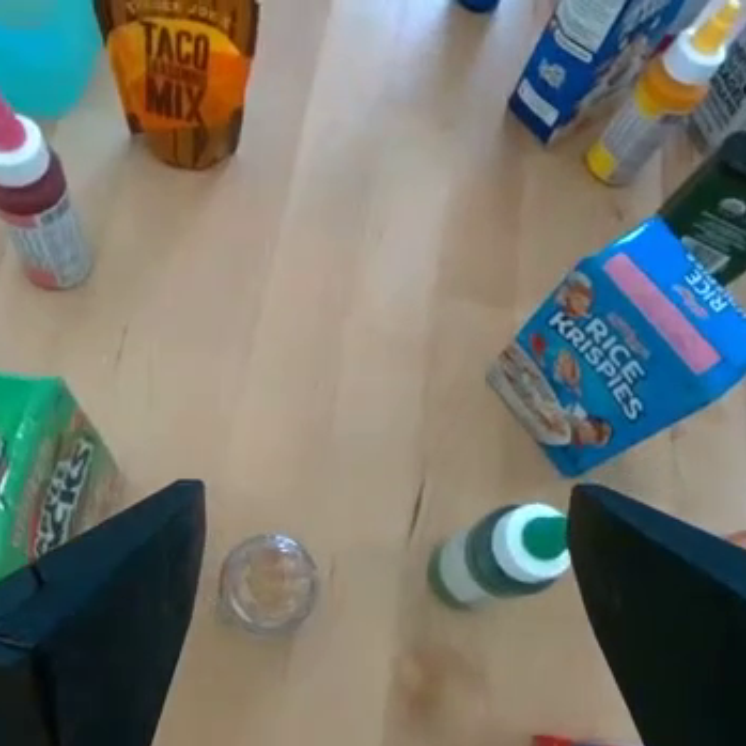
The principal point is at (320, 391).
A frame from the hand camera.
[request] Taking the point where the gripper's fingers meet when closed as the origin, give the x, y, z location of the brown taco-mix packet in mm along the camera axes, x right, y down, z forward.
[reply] (-79, -190, 226)
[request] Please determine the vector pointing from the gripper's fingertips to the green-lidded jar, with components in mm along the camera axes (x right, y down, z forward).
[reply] (57, 43, 146)
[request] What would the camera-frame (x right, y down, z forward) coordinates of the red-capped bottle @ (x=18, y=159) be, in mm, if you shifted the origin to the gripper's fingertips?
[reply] (-134, -114, 172)
